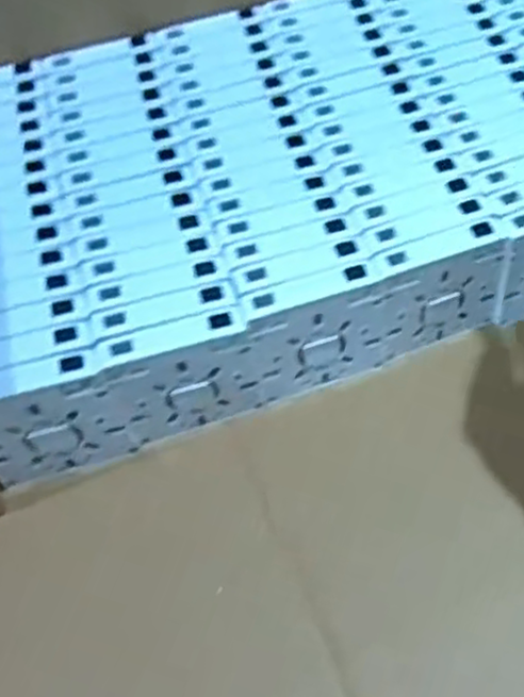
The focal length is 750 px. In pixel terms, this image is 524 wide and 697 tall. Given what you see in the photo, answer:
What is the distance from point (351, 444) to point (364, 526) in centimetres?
5.9

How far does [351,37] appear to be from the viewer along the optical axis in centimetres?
61.7

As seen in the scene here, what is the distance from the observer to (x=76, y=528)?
0.483 m

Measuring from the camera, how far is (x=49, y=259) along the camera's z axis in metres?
0.507

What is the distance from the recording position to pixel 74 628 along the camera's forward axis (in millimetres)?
460

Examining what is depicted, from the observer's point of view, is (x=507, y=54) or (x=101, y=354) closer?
(x=101, y=354)

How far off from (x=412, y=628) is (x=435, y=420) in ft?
0.454

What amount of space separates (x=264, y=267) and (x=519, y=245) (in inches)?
6.45

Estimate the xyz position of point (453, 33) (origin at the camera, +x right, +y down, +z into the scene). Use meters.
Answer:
(0.150, -0.237, 0.605)

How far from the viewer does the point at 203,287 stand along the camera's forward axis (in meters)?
0.476

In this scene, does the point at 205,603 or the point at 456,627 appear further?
the point at 205,603

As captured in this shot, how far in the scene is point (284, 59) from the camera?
0.611m

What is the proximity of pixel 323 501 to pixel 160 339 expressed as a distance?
13.9 cm

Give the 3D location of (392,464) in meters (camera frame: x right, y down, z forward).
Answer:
(0.083, 0.075, 0.468)

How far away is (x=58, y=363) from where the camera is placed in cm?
45.2

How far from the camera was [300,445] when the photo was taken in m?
0.494

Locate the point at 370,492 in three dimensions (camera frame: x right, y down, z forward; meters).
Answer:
(0.068, 0.091, 0.462)

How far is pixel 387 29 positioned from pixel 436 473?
0.359 metres

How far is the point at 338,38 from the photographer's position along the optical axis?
0.618 m

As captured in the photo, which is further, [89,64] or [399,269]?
[89,64]

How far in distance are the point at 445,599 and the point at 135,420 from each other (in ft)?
0.730

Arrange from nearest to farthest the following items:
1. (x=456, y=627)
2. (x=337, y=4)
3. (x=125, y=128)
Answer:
(x=456, y=627), (x=125, y=128), (x=337, y=4)

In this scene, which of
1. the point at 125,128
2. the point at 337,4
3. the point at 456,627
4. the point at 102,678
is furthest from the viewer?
the point at 337,4
